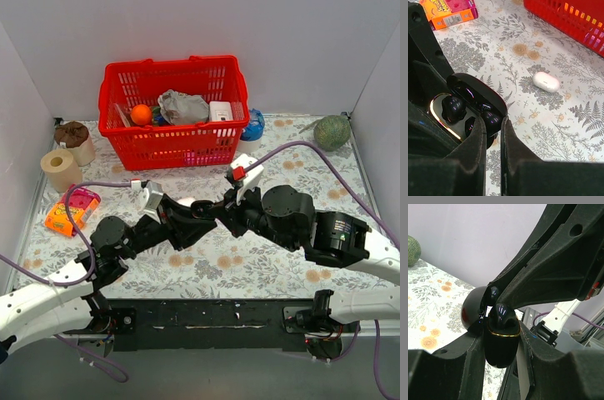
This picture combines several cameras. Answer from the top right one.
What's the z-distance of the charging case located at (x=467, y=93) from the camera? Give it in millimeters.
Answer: It's roughly 153 mm from the lens.
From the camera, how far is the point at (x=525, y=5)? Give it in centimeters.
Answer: About 60.2 cm from the camera.
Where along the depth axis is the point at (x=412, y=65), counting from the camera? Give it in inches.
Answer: Close to 6.7 in.
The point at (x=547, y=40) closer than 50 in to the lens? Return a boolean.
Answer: true
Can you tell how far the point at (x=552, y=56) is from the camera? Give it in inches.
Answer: It's roughly 22.0 in from the lens.
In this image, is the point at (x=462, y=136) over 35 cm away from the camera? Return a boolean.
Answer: false
